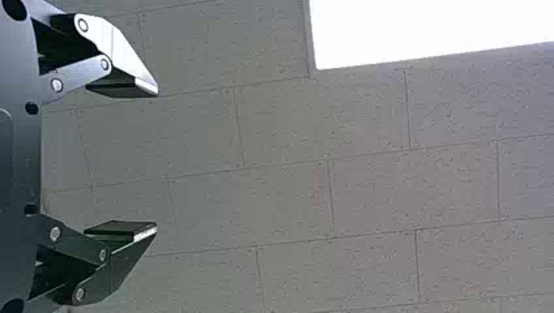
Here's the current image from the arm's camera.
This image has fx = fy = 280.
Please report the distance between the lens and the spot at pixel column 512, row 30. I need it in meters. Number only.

0.934

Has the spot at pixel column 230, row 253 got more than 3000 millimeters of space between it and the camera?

No

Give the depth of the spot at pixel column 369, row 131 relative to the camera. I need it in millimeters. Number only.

993

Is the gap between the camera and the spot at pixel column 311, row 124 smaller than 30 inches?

No

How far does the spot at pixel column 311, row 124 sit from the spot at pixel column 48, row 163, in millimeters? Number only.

994

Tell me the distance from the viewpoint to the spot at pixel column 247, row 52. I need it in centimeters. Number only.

97.4

